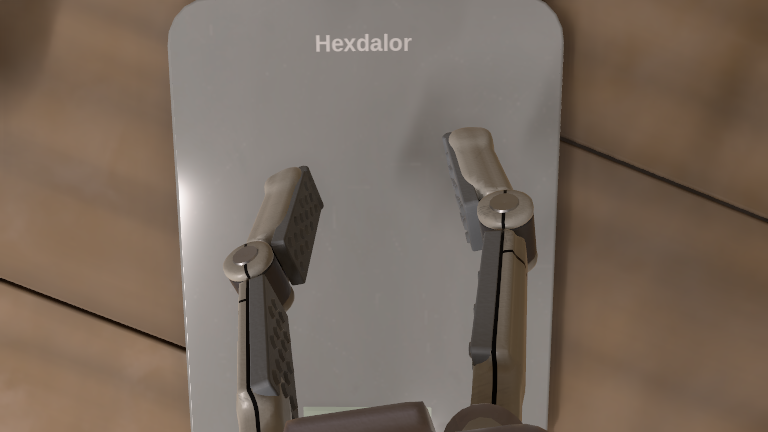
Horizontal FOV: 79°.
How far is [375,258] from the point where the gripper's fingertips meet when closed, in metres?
0.085

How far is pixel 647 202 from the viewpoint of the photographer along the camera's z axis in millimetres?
223

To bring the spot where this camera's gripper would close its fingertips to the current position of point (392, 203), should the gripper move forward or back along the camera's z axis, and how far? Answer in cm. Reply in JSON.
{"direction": "forward", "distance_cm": 7.8}

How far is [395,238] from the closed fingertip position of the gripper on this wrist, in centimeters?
8.2

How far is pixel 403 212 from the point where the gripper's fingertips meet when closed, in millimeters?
79

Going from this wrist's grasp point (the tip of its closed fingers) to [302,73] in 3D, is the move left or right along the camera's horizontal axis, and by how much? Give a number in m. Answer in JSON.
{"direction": "left", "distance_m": 0.034}

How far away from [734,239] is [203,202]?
249 mm

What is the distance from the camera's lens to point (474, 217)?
107 millimetres

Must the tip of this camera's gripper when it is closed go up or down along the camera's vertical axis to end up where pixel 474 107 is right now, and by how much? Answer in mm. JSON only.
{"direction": "up", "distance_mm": 42}

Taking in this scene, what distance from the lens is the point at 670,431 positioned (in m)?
0.237

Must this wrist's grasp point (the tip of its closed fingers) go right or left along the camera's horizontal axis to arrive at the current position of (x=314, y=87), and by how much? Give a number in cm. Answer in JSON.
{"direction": "left", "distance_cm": 2.9}

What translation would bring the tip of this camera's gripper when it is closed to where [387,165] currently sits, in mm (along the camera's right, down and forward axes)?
(3, -17, 76)

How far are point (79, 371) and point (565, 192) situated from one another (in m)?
0.259

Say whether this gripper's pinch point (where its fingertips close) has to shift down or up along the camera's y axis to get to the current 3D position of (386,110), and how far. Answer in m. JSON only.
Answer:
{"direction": "up", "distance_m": 0.041}

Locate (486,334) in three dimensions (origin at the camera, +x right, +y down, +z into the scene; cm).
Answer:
(1.7, 1.9, 7.6)

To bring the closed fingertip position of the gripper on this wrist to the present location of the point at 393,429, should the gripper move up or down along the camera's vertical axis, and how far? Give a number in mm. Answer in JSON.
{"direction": "down", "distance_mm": 33}

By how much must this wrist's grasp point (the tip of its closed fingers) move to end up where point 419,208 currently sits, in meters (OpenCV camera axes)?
(0.017, 0.001, 0.078)

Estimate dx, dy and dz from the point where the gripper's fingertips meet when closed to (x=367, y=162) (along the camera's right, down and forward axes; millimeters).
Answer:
(-6, -19, 76)

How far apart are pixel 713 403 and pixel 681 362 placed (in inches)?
1.09

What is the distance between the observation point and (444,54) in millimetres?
199
